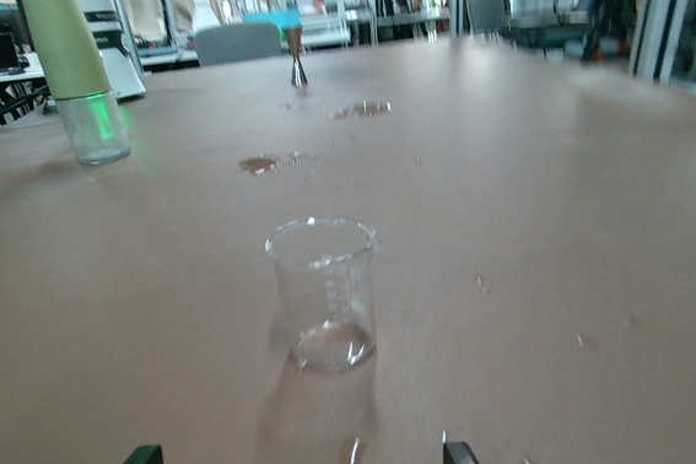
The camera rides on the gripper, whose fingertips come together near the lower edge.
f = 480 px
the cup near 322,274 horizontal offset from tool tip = right: 0.5 centimeters
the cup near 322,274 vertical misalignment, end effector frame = up: 5.4 centimeters
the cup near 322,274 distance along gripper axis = 5.5 centimeters
